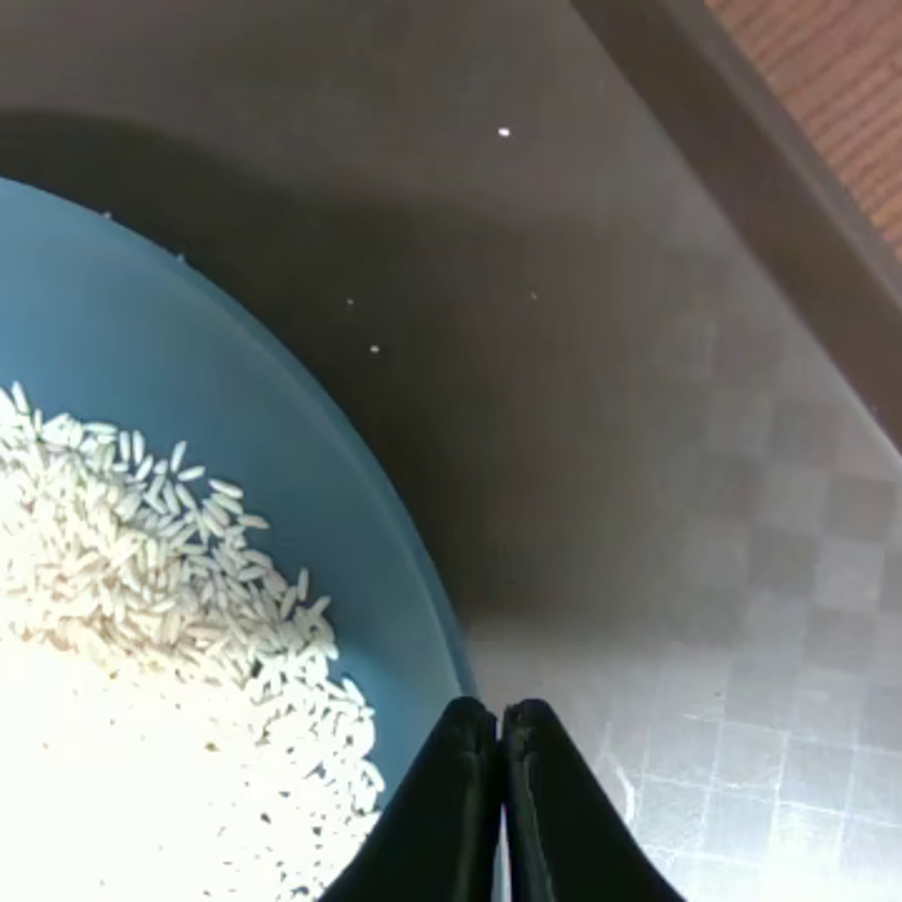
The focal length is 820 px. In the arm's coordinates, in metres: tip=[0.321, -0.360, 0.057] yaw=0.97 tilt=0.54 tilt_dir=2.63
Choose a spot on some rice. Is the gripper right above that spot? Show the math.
Rice: pixel (51, 722)
Where the gripper would land: (503, 656)
Error right in the picture ≈ -0.086 m
Error up in the picture ≈ -0.014 m
Picture right, in the arm's axes = (cos(yaw), sin(yaw)) = (cos(0.97), sin(0.97)) = (0.565, 0.825)
Picture up, in the arm's axes = (-sin(yaw), cos(yaw)) = (-0.825, 0.565)
Move = error right × picture right + error up × picture up = -0.086 × (0.565, 0.825) + (-0.014) × (-0.825, 0.565) = (-0.037, -0.079) m
Target = tip + move = (0.321, -0.360) + (-0.037, -0.079) = (0.284, -0.439) m
Distance to move = √((-0.037)² + (-0.079)²) = 0.087 m
Lined up (within 0.02 m)? 0.087 ≥ 0.02, so no
